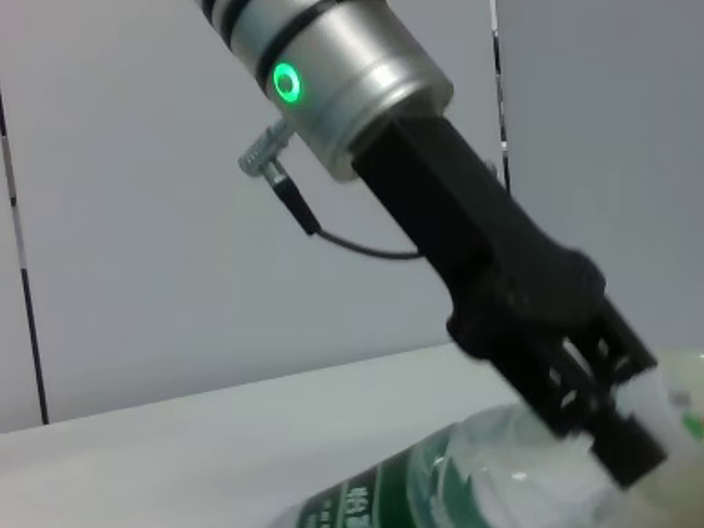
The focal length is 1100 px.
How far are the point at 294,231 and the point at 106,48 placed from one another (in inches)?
7.99

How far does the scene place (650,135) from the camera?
77.3 centimetres

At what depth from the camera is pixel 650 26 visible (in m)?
0.76

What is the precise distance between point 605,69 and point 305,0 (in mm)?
488

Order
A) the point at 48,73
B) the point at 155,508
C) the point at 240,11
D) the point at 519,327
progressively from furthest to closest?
the point at 48,73
the point at 155,508
the point at 240,11
the point at 519,327

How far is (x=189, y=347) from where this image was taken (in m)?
0.89

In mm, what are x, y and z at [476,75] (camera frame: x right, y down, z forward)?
(106, -162, 935)

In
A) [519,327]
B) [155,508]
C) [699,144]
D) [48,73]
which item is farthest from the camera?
[48,73]

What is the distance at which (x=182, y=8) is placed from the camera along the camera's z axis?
85.5 cm

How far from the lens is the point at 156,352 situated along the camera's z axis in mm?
881

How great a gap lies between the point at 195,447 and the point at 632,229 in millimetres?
351

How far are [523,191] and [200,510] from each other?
44.1 cm

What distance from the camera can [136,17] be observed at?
0.85 meters

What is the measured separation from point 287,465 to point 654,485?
10.06 inches

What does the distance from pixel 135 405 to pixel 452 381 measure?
25.2 cm

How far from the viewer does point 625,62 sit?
0.79 meters

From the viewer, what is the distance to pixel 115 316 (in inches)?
34.17

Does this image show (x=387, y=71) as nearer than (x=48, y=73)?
Yes

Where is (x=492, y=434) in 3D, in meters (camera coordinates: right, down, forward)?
(0.047, 0.057, 0.363)

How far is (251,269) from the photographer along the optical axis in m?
0.90

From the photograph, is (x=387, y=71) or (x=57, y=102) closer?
(x=387, y=71)

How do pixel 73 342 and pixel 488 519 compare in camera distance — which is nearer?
pixel 488 519

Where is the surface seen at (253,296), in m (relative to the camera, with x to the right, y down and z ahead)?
(-0.080, 0.027, 0.900)
